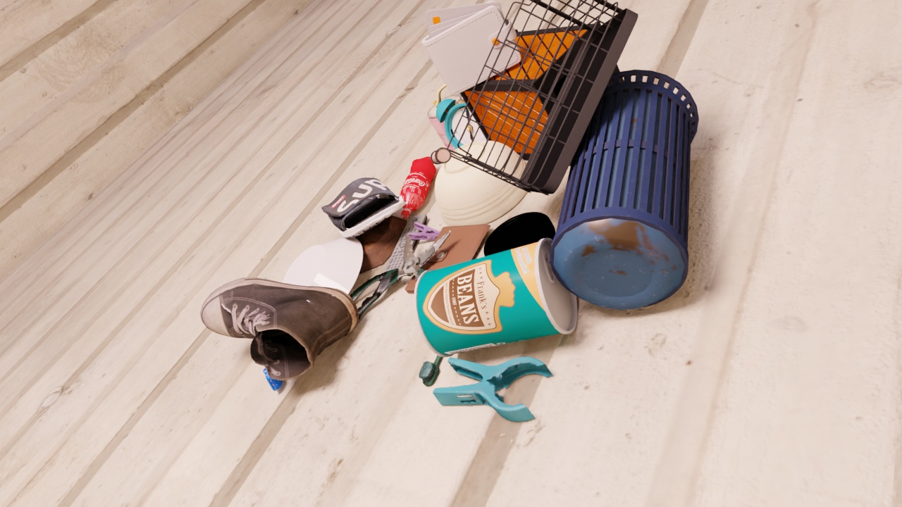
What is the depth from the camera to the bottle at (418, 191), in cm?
104.5
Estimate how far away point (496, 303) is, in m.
0.638
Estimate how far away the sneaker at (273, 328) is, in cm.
85.2
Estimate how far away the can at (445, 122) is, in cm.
111.5
